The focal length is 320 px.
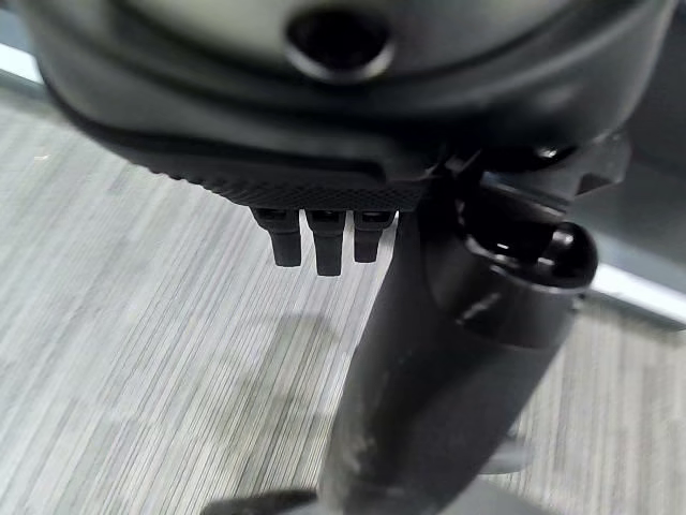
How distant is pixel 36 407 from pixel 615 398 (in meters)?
0.999

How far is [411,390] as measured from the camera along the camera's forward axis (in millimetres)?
63

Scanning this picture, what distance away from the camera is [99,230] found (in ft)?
1.866

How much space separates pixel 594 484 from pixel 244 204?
2.607ft

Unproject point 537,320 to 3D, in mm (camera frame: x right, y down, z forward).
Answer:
(29, 7, 52)

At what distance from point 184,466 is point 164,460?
0.031 m

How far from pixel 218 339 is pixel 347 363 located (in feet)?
0.738

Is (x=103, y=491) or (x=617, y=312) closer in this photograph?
(x=103, y=491)

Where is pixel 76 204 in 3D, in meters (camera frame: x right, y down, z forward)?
(-0.483, -0.120, 0.572)

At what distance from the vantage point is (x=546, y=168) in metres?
0.057

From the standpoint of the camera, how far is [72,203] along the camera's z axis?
1.875 ft

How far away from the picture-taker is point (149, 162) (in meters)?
0.062

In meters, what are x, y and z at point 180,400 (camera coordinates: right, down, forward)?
(-0.279, 0.202, 0.527)

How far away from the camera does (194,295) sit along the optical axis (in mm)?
570

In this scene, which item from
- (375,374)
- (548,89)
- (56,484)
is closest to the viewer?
(548,89)

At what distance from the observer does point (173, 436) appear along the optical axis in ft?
1.689

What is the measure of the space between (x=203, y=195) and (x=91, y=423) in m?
0.403

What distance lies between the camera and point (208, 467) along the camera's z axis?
513 millimetres

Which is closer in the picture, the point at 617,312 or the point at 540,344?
the point at 540,344

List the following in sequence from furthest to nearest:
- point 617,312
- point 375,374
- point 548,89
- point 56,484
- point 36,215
point 617,312, point 36,215, point 56,484, point 375,374, point 548,89

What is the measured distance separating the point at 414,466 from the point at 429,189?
2.23 inches

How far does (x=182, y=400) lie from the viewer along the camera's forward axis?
528 millimetres

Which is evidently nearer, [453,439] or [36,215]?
[453,439]
